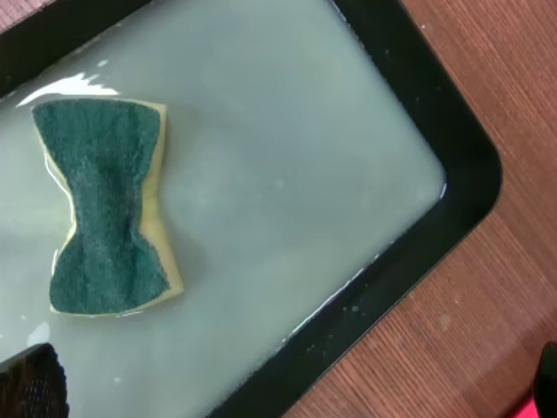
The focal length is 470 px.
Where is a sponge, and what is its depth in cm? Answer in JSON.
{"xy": [103, 134], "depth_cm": 18.9}
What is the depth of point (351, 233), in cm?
25.3
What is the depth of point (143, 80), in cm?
22.3
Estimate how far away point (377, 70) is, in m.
0.259
